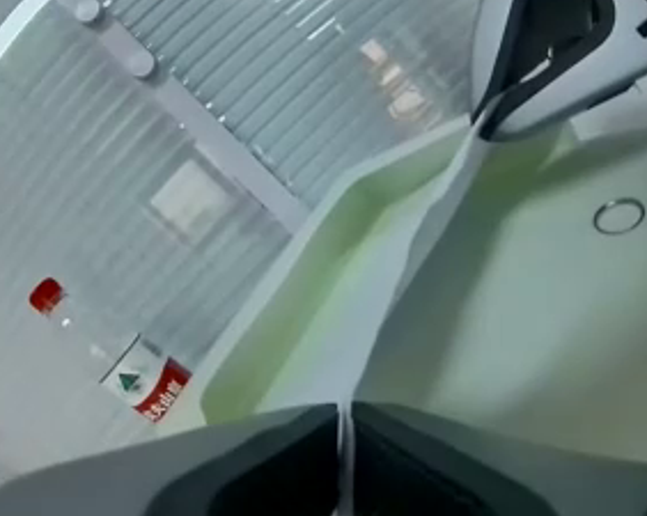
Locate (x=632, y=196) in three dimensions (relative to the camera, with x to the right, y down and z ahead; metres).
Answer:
(0.168, -0.032, 0.147)

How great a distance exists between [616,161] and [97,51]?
0.505 m

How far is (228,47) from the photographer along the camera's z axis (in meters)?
0.361

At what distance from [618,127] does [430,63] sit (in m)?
0.280

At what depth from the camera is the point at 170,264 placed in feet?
1.322

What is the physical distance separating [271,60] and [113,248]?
295 mm

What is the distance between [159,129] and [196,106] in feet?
0.194

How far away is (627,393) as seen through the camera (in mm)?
95

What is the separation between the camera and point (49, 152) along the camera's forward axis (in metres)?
0.345

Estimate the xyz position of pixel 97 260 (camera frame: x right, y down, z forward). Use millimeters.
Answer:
(-276, 5, 385)

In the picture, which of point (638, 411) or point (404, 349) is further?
point (404, 349)

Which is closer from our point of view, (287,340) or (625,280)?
(625,280)

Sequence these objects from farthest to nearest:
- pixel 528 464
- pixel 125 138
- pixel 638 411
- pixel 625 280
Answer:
pixel 125 138 → pixel 625 280 → pixel 638 411 → pixel 528 464

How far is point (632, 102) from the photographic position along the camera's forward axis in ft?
0.625

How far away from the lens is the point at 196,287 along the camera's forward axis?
414 mm

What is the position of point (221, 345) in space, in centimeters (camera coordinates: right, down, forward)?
(-8.5, 7.3, 28.2)

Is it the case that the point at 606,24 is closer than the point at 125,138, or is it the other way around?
the point at 606,24

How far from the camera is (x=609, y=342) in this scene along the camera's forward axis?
11.3cm

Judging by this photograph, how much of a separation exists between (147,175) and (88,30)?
0.593ft

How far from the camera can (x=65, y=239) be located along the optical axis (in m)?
0.372

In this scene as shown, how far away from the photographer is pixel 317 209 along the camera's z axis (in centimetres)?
34.8

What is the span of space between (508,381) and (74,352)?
1.102 ft

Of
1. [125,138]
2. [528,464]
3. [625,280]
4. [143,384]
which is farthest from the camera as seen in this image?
[125,138]
